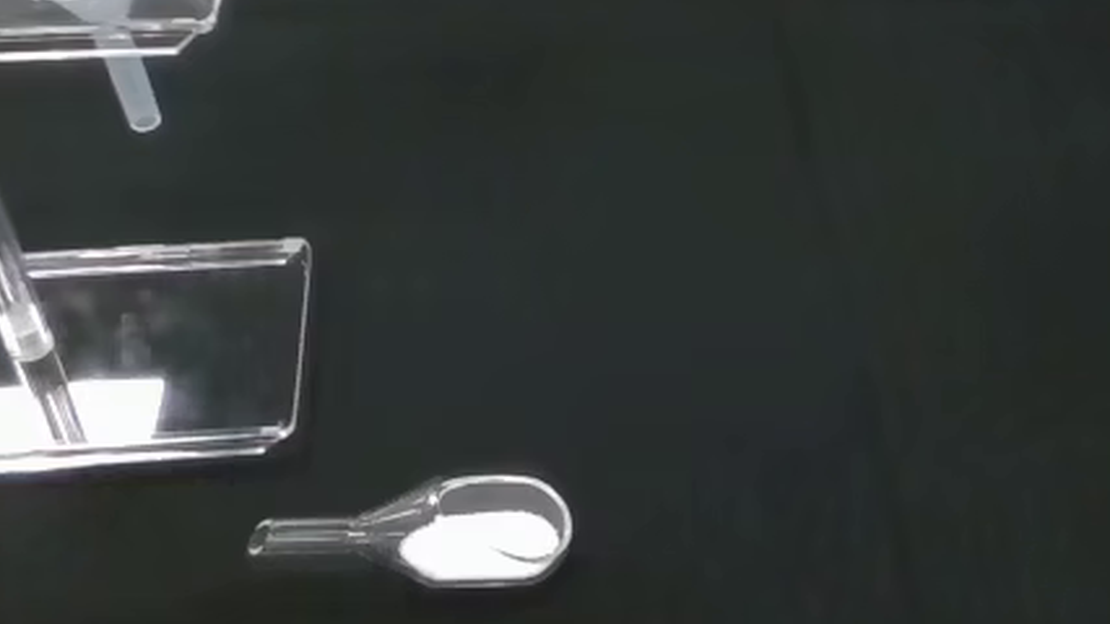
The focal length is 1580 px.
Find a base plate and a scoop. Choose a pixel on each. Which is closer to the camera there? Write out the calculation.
Base plate: pixel (178, 336), depth ≈ 60.3 cm
Scoop: pixel (490, 529), depth ≈ 53.2 cm
Compare the depths: 53.2 < 60.3
Closer: scoop
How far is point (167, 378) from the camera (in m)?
0.59
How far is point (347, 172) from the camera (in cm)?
67.1
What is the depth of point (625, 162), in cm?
67.7
